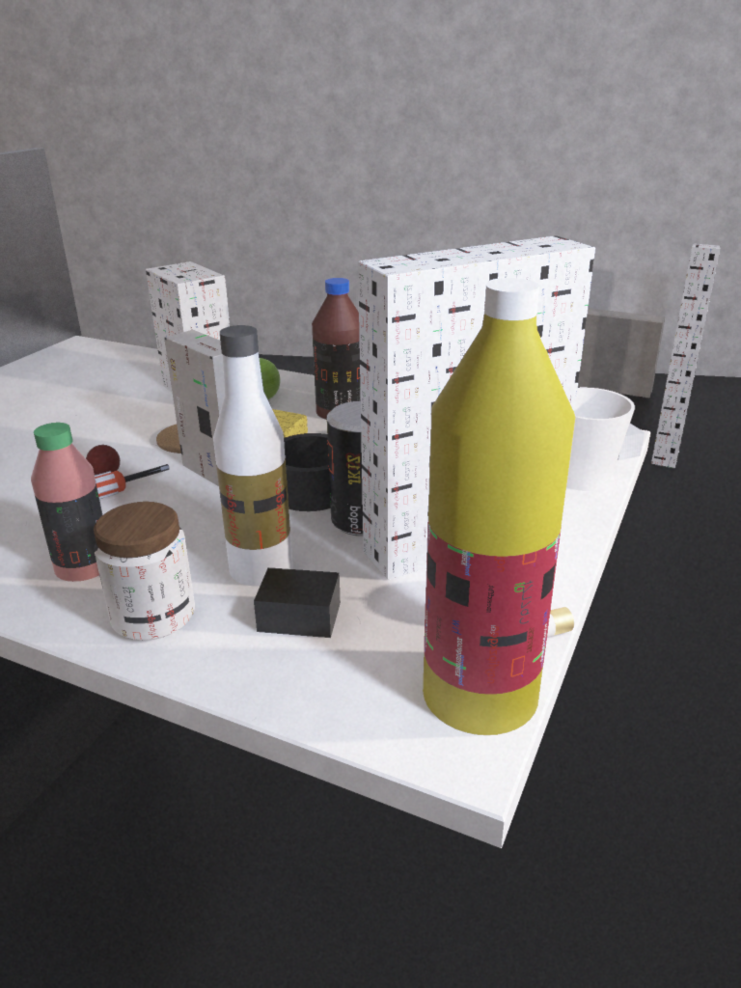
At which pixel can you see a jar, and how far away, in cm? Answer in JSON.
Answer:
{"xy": [144, 570], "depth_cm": 61.9}

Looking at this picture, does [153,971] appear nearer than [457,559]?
No

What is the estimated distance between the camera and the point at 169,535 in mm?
626

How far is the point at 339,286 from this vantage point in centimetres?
96.5

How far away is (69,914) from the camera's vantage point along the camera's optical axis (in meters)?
1.299

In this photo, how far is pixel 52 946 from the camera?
4.112ft

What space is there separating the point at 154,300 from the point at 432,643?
71.7 cm

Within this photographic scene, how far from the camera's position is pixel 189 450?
904 mm

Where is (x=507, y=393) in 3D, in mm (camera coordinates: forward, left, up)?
(449, -78, 57)

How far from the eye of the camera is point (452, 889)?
1.330 meters

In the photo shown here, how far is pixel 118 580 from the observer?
2.045ft

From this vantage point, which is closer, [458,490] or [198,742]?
[458,490]

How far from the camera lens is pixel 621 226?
309.7 centimetres

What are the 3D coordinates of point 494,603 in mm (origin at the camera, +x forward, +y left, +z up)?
(506, -79, -70)

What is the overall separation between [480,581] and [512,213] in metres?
2.930

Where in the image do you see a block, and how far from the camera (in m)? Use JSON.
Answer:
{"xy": [297, 602], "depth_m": 0.648}

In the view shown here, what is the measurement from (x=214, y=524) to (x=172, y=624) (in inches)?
7.06

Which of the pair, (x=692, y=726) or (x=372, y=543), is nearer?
(x=372, y=543)

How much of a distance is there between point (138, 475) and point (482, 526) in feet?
1.704
